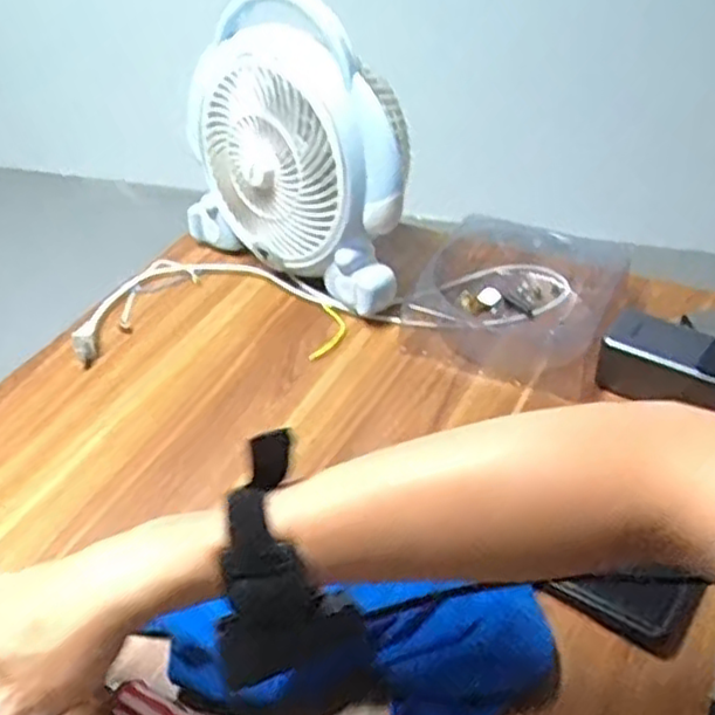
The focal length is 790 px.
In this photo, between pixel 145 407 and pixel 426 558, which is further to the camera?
pixel 145 407

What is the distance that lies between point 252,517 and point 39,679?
0.376 feet

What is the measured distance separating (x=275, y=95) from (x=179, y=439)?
31.4 cm

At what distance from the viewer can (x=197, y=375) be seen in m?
0.70

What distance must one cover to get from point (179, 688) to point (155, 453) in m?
0.22

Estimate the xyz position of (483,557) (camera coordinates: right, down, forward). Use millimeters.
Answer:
(56, 89, 352)

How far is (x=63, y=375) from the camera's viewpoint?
2.312 feet

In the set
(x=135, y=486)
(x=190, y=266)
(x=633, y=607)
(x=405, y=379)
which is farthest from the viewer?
(x=190, y=266)

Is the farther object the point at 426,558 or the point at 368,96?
the point at 368,96

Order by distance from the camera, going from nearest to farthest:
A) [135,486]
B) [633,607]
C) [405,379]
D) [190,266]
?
[633,607] < [135,486] < [405,379] < [190,266]

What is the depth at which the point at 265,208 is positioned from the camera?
76.1cm

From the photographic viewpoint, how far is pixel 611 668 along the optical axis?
0.47m

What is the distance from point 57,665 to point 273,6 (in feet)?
1.86

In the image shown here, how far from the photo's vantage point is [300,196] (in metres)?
0.72

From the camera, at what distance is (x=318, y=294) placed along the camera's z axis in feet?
2.55

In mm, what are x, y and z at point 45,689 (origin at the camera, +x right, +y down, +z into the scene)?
(-136, 145, 346)

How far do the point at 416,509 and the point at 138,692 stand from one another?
0.741 feet

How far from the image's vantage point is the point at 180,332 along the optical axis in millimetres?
749

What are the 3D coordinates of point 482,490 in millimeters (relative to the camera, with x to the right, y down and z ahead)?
(52, 56, 330)

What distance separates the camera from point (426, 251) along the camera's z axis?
0.85 metres

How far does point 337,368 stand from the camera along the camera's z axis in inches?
27.28

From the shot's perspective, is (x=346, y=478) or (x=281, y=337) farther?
(x=281, y=337)
